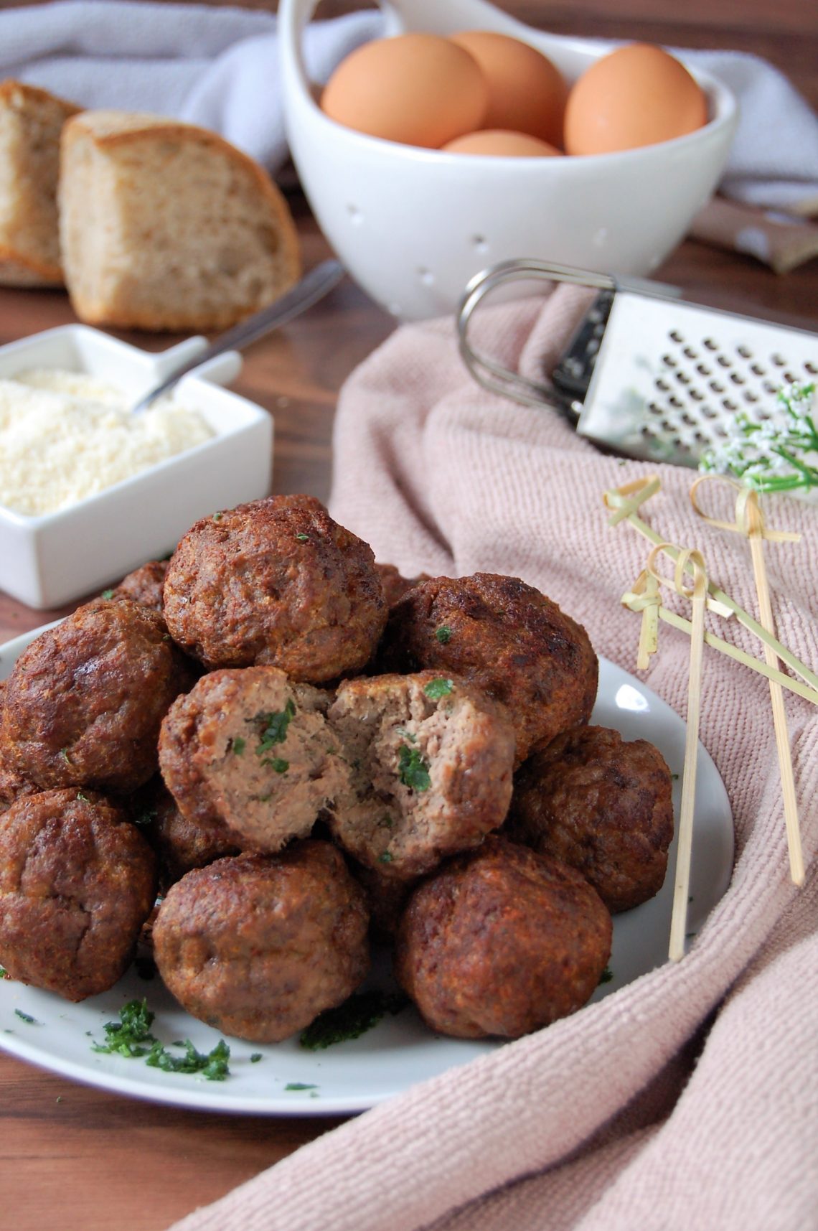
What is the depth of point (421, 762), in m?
0.450
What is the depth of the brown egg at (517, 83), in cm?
68.4
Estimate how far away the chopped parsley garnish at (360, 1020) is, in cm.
45.4
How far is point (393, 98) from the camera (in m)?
0.656
